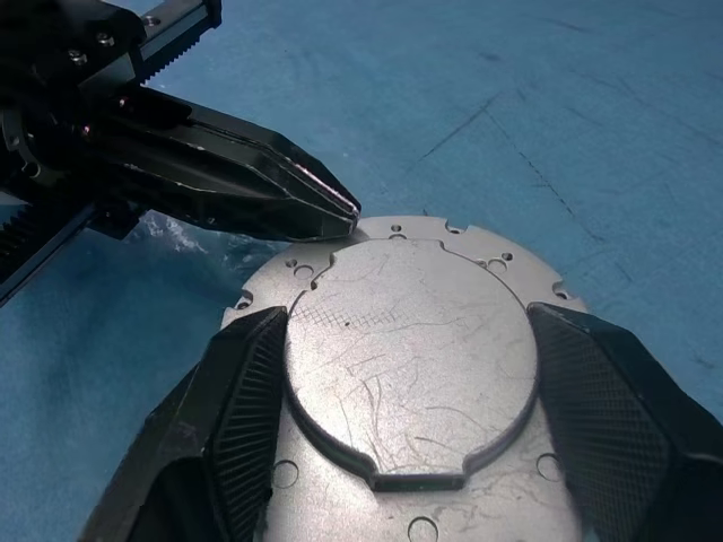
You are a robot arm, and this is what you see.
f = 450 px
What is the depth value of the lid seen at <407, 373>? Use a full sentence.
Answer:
From the viewpoint of this photo, the lid seen at <407, 373> is 3.6 inches away.
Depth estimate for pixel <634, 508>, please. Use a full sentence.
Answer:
The distance from the camera to pixel <634, 508> is 2.6 inches.
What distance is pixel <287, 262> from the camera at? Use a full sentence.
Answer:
Relative to the camera, pixel <287, 262> sits at a depth of 4.6 inches.
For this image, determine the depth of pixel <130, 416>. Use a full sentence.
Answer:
The estimated depth of pixel <130, 416> from the camera is 5.3 inches.
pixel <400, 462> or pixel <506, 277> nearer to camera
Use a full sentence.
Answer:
From the camera's viewpoint, the closer of pixel <400, 462> and pixel <506, 277> is pixel <400, 462>.
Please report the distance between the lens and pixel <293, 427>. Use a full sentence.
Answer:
Measured from the camera, pixel <293, 427> is 3.6 inches away.
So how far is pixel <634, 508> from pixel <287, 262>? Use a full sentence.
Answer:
The direct distance between pixel <634, 508> and pixel <287, 262> works out to 3.4 inches.
